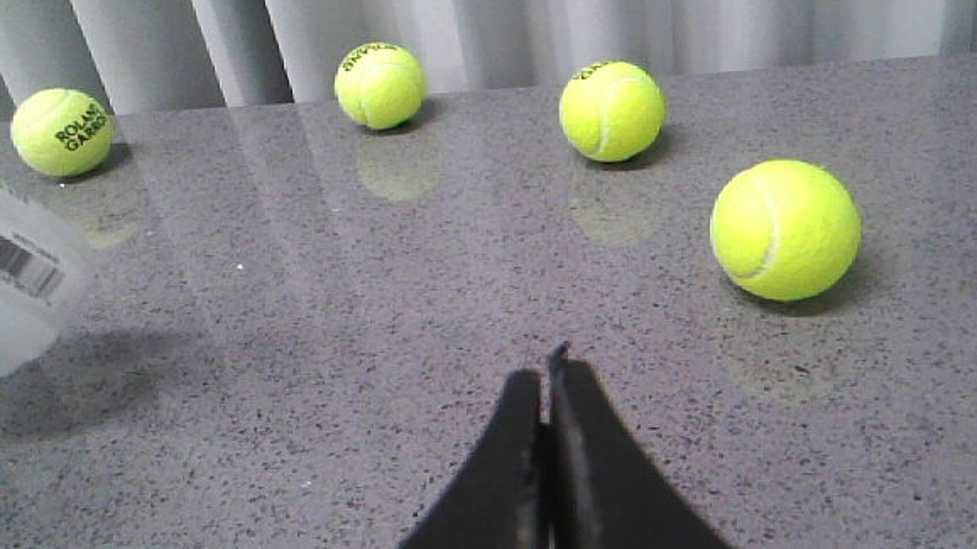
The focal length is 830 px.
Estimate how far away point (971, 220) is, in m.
0.44
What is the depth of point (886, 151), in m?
0.51
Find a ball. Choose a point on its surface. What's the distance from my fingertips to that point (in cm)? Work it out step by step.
Where the fingertips would meet: at (557, 428), depth ~ 11.7 cm
Ball: at (786, 218), depth ~ 36.7 cm
Ahead = object depth - fingertip depth = 36.7 - 11.7 = 25.0 cm
Right of the fingertips ~ 10.7 cm
Down from the fingertips ~ -2.4 cm
Straight-line distance = sqrt(ahead**2 + right**2 + down**2) = sqrt(25.0**2 + 10.7**2 + (-2.4)**2) = 27.3 cm
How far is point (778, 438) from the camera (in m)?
0.33
